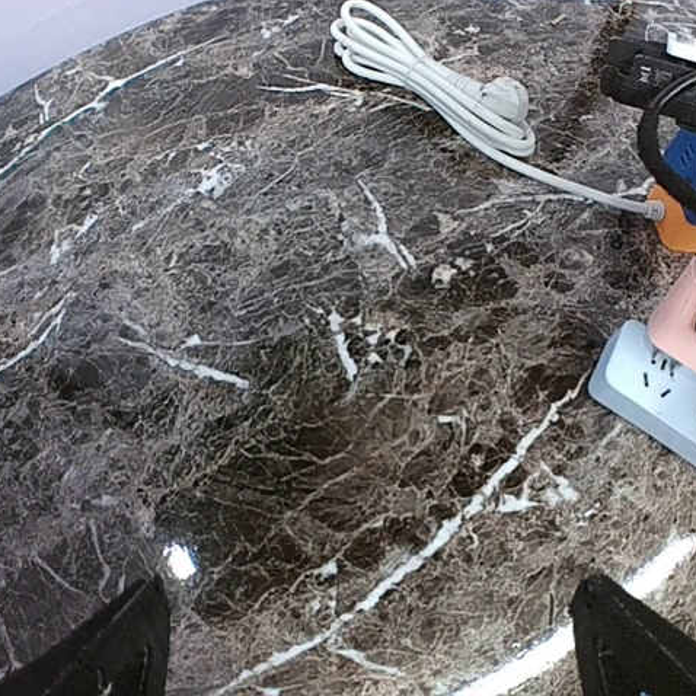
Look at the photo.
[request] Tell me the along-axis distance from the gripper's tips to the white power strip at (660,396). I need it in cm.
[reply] Still 13.5 cm.
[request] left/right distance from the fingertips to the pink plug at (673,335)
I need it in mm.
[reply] Roughly 143 mm to the right for the pink plug at (673,335).
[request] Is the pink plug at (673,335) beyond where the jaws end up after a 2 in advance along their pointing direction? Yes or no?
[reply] yes
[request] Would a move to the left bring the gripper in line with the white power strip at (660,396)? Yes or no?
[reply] no
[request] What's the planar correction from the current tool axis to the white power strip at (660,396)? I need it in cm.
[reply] The in-plane displacement from the gripper axis to the white power strip at (660,396) amounts to 14.9 cm to the right and 2.8 cm down.
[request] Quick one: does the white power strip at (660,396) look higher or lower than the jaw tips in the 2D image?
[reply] The white power strip at (660,396) is higher in the 2D image.
